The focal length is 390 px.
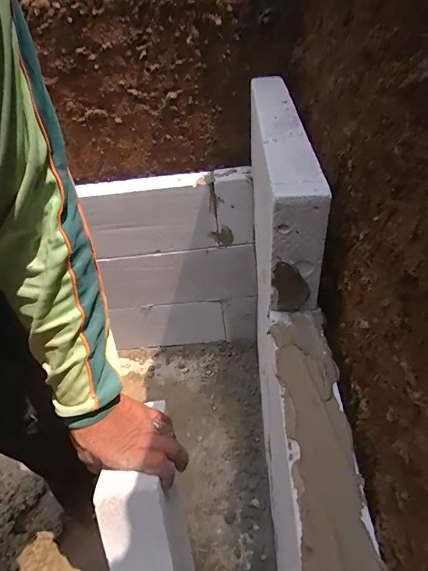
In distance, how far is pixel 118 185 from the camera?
3.410ft

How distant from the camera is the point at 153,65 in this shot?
0.896m

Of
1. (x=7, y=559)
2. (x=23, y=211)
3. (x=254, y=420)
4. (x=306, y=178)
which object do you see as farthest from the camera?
(x=254, y=420)

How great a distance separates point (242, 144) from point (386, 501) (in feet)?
2.796

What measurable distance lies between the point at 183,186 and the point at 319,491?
0.789 metres

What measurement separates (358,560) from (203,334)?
3.178 ft

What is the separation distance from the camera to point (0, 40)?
25.5cm

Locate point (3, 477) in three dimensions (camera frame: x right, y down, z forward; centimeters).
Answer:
(-58.9, 53.8, 108.4)

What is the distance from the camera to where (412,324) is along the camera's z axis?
0.345 metres

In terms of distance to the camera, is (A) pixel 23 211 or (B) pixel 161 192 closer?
(A) pixel 23 211

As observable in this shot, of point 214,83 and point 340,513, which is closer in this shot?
point 340,513

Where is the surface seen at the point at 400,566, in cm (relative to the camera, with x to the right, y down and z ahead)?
(17.3, 26.1, 35.9)

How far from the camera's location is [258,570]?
0.862m

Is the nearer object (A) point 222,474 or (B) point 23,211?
(B) point 23,211

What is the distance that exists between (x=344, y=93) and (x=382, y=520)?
55.3 cm

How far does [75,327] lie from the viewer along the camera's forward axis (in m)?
0.419

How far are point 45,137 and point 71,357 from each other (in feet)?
0.758

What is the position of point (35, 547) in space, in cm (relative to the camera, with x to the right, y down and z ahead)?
(-41.3, 60.8, 89.7)

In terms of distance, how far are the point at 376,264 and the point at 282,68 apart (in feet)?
2.215

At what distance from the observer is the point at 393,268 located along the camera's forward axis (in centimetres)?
38.8

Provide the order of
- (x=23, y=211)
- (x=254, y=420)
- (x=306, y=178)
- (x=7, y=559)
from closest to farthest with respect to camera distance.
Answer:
(x=23, y=211), (x=306, y=178), (x=7, y=559), (x=254, y=420)

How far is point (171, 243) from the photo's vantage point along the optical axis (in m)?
1.103

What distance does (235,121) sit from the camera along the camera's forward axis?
0.972 m
